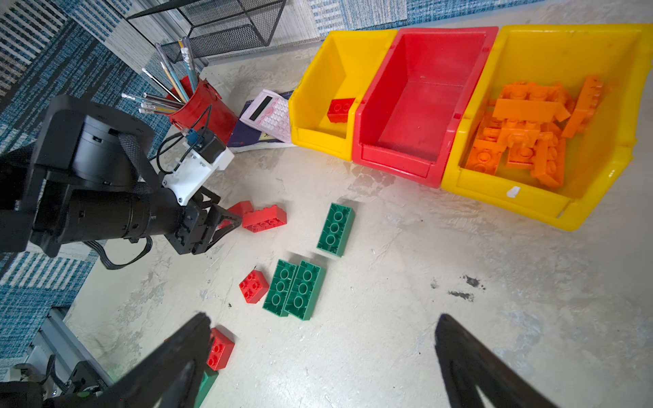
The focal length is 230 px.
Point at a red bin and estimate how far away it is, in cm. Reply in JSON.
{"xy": [417, 116], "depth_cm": 34.7}
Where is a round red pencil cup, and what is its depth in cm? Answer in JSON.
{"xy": [221, 121], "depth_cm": 47.6}
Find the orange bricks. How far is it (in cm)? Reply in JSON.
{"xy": [523, 141], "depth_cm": 23.5}
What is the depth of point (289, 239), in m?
0.361
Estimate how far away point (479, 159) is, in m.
0.275
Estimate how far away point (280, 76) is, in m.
0.531
